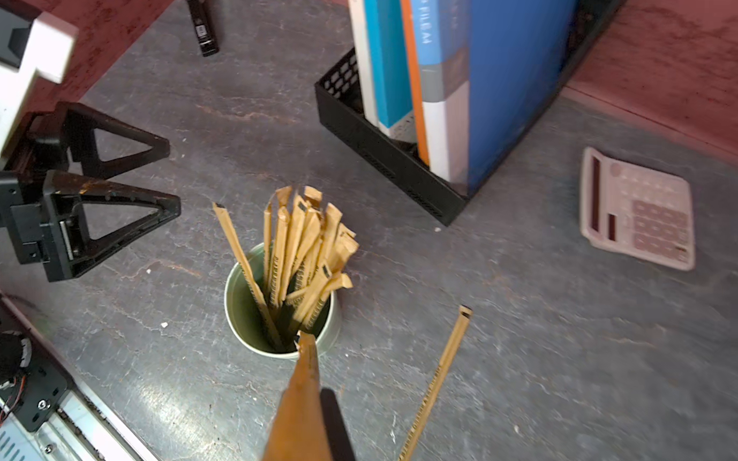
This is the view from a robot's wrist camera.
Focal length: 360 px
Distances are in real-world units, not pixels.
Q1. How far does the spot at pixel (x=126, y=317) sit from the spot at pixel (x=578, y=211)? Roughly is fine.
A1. about 64 centimetres

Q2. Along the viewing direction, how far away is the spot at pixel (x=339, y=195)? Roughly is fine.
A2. about 54 centimetres

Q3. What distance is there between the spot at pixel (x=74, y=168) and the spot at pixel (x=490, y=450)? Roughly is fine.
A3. about 51 centimetres

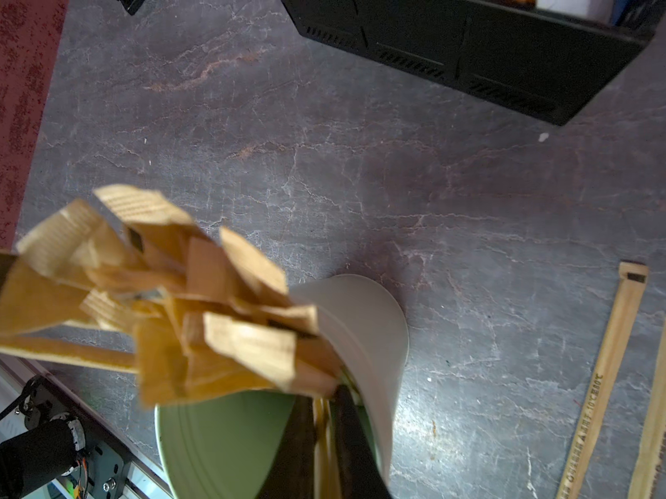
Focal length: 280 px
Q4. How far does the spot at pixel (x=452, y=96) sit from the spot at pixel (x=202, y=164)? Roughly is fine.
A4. about 27 centimetres

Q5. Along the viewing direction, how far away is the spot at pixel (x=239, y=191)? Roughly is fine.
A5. about 31 centimetres

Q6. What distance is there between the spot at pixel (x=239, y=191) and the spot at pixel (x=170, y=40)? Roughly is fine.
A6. about 22 centimetres

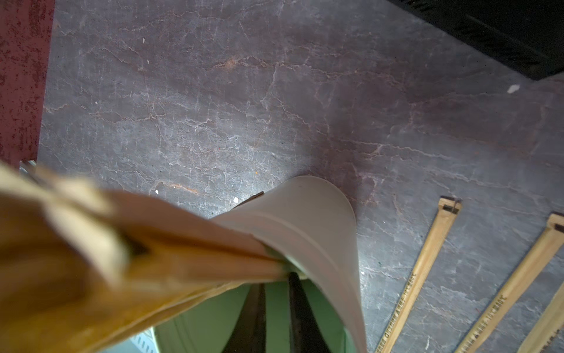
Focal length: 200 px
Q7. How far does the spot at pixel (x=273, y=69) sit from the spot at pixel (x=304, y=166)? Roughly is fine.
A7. about 11 centimetres

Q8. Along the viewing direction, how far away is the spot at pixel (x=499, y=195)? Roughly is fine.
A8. about 17 centimetres

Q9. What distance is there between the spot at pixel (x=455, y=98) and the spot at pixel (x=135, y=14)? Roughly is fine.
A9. about 42 centimetres

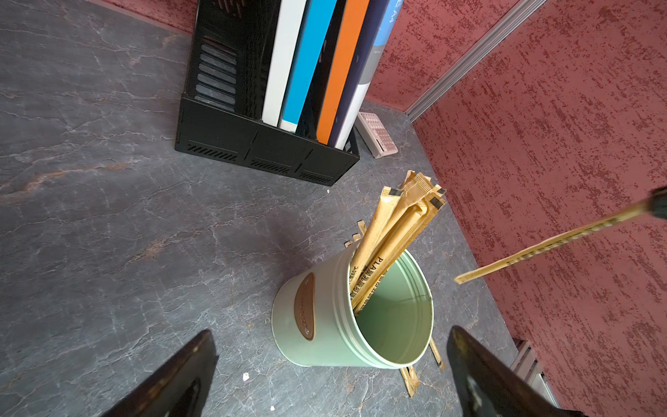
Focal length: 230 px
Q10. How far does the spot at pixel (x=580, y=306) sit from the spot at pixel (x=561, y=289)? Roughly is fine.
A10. about 4 centimetres

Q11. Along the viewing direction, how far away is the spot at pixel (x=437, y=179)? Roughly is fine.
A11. about 81 centimetres

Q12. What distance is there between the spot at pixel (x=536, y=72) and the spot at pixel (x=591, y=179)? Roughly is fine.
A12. about 28 centimetres

